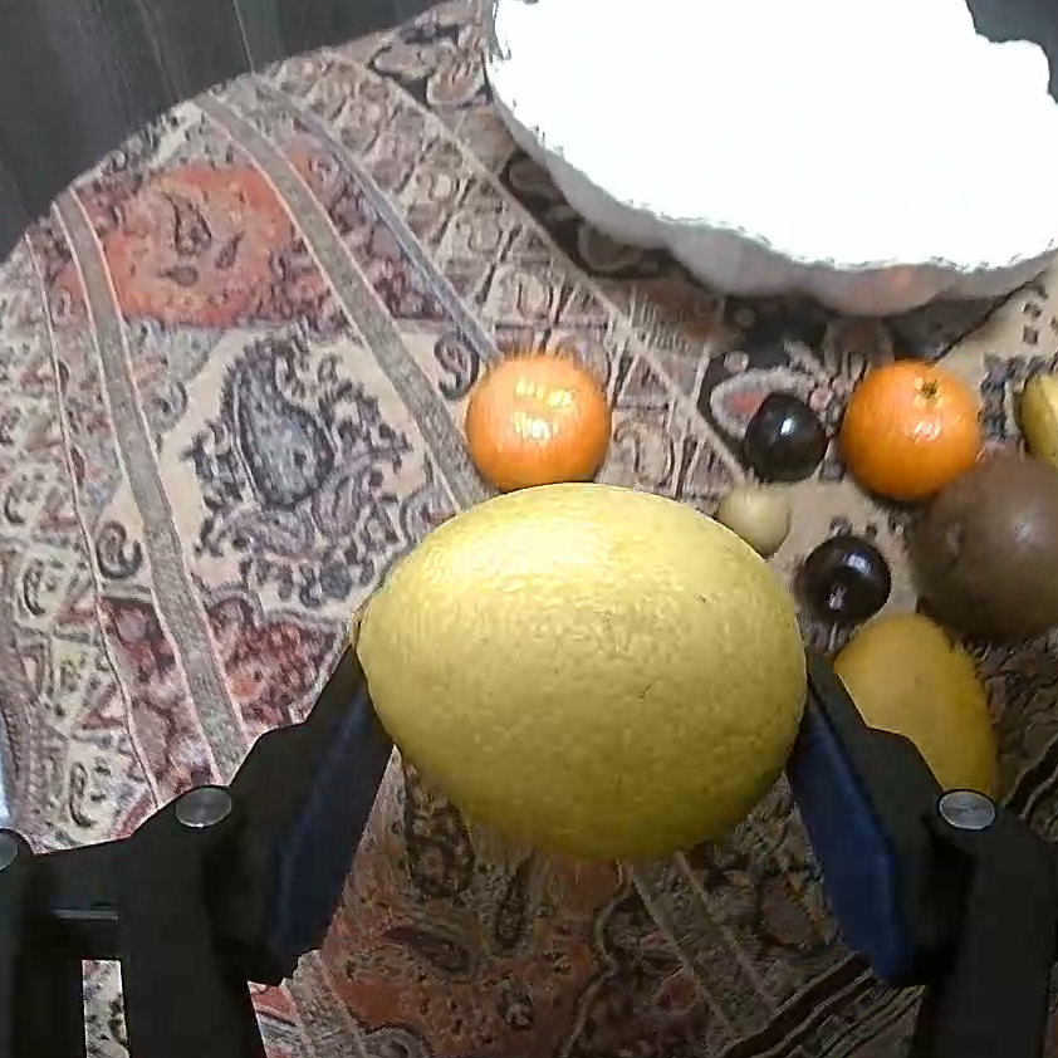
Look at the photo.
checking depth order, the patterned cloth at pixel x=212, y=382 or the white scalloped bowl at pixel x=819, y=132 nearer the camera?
That would be the patterned cloth.
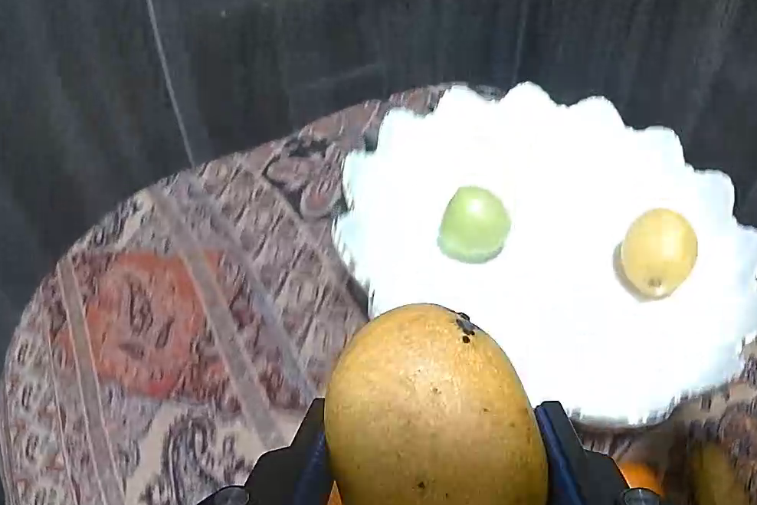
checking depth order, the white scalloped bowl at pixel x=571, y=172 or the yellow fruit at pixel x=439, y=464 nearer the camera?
That would be the yellow fruit.
